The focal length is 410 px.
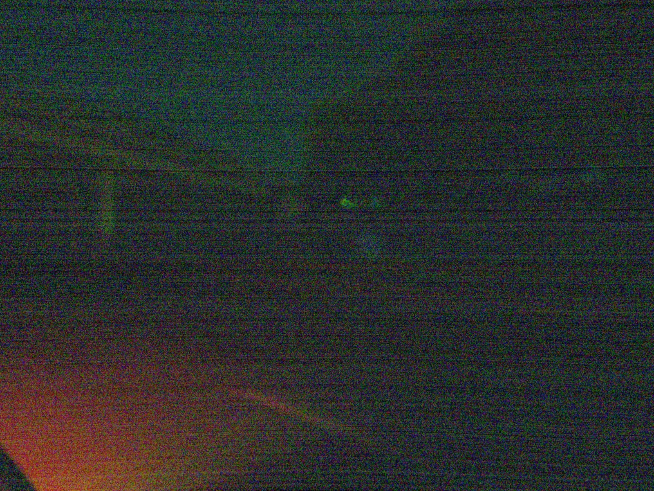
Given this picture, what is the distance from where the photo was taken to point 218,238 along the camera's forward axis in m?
58.2

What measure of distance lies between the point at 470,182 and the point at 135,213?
32.8 m

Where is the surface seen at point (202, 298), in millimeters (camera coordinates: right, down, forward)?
(-3725, 1516, 12027)

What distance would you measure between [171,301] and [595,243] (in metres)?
23.0

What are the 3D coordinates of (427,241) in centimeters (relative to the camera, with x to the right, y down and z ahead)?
(737, -28, 3024)

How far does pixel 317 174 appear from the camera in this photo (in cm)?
3647

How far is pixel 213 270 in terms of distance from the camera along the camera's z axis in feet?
49.9

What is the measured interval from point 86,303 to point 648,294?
12828 millimetres

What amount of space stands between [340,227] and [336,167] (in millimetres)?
9663

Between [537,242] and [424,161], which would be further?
[424,161]

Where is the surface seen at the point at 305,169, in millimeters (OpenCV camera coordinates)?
(-1720, -5966, 32882)

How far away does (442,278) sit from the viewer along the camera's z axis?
1059 cm

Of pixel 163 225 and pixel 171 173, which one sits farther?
pixel 163 225

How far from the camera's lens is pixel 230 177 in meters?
29.5

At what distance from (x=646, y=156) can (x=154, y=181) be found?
28.6m

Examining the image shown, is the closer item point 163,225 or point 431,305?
point 431,305

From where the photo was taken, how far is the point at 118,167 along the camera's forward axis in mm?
22500

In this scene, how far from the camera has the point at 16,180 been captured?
24.4 metres

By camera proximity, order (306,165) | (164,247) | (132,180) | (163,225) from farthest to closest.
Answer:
(164,247), (163,225), (306,165), (132,180)

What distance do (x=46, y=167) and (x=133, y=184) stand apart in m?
5.69

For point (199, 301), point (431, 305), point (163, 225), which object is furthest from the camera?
point (163, 225)

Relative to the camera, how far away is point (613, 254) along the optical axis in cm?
2270

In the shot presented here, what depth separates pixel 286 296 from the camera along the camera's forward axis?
427 inches
